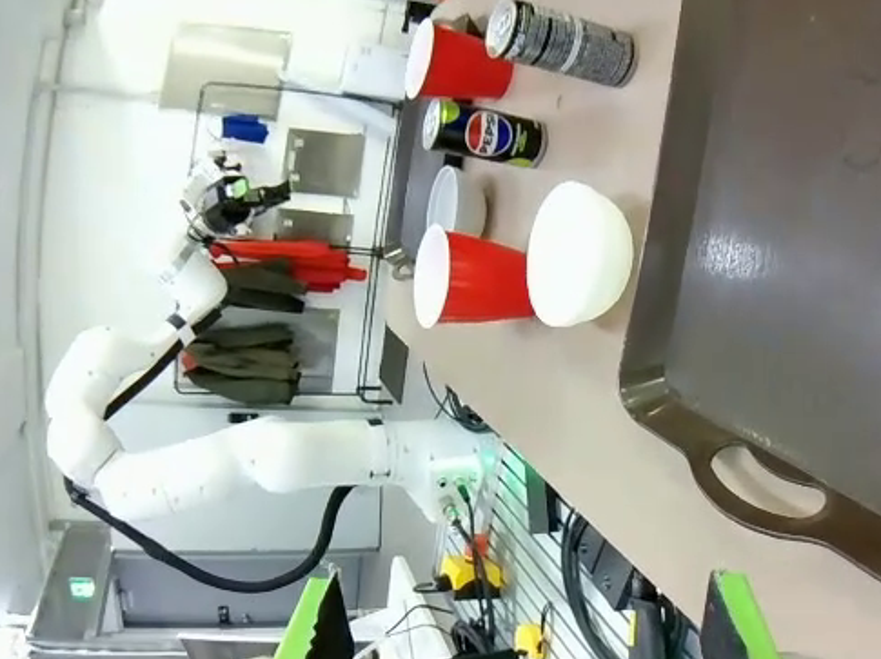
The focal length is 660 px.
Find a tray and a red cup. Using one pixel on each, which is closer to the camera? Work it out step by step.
Tray: pixel (860, 242), depth ≈ 29.7 cm
Red cup: pixel (467, 278), depth ≈ 59.5 cm
Compare the depths: 29.7 < 59.5
Closer: tray
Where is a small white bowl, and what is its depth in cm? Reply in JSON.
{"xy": [456, 206], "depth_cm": 75.8}
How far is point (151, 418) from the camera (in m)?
3.725
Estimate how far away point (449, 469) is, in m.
1.082
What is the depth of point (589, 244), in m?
0.458
